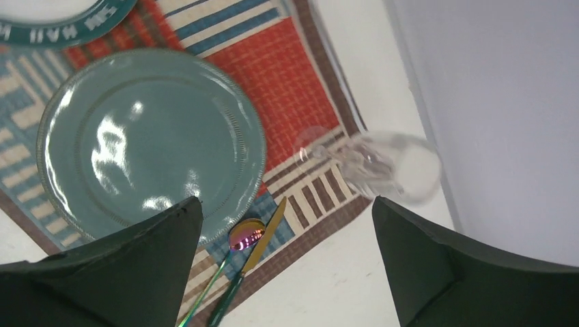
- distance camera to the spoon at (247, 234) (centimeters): 36.1
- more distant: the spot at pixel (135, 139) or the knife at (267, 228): knife at (267, 228)
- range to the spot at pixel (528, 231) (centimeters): 46.6
